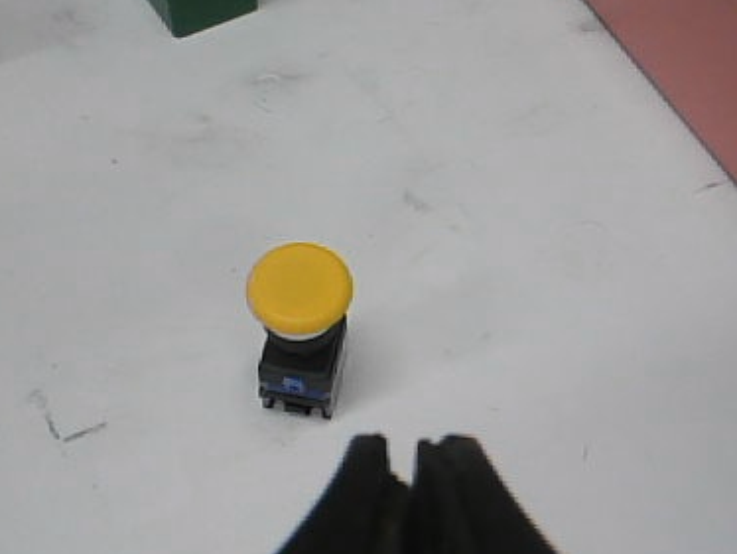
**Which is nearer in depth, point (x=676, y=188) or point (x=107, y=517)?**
Going with point (x=107, y=517).

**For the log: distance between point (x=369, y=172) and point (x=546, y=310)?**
I'd say 11.1 centimetres.

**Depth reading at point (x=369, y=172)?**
Roughly 47.1 centimetres.

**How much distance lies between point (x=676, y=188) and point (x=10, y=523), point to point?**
33.0 centimetres or so.

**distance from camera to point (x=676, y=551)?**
I'd estimate 37.0 centimetres.

